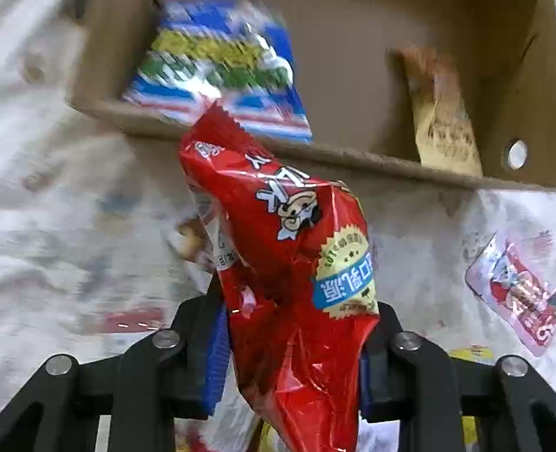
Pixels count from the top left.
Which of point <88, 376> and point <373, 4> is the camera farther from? Point <373, 4>
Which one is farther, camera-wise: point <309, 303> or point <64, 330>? Point <64, 330>
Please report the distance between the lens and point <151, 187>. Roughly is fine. 8 inches
